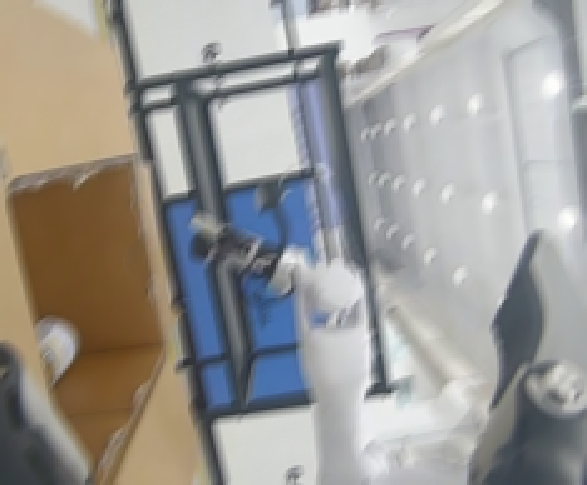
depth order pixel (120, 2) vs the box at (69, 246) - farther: pixel (120, 2)
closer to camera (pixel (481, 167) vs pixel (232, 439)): pixel (232, 439)
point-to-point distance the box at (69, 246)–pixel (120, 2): 3.1 m
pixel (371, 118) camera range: 6.9 m
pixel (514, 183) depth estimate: 5.8 m
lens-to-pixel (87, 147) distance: 0.4 m
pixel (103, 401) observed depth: 0.5 m
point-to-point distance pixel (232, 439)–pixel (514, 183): 4.2 m
